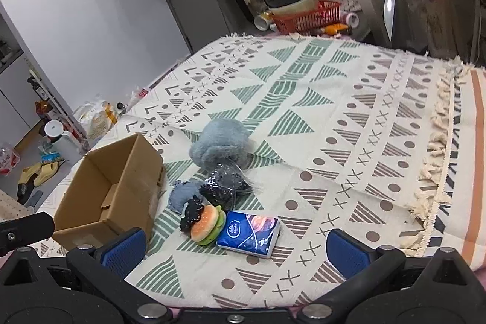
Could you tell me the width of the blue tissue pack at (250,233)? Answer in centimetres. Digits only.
7.4
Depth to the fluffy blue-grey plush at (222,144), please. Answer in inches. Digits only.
16.7
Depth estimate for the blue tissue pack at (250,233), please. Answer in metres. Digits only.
0.358
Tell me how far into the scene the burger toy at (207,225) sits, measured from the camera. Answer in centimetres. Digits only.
36.6
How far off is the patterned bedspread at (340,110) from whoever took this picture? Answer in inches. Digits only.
18.9
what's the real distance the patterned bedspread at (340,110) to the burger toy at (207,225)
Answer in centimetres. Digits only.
31.2
